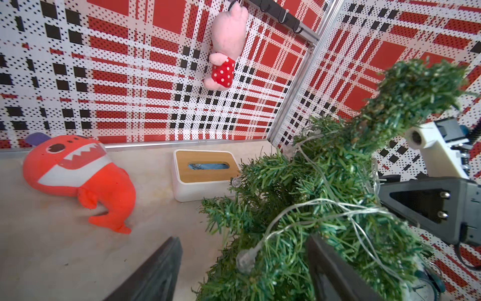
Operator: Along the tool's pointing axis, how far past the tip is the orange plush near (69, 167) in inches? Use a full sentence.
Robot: Along where the gripper points, the separation between its tips and the orange plush is 7.2 inches.
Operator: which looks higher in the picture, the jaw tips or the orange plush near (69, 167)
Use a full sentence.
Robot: The orange plush near (69, 167) is higher in the picture.
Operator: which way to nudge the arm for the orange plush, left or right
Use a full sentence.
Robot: Horizontally, the orange plush is offset from the gripper to the left.
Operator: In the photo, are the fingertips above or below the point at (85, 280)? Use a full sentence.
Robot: In the photo, the fingertips are above the point at (85, 280).
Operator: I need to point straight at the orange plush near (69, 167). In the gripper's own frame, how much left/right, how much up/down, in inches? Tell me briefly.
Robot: Go 11.8 inches left and 2.8 inches down.
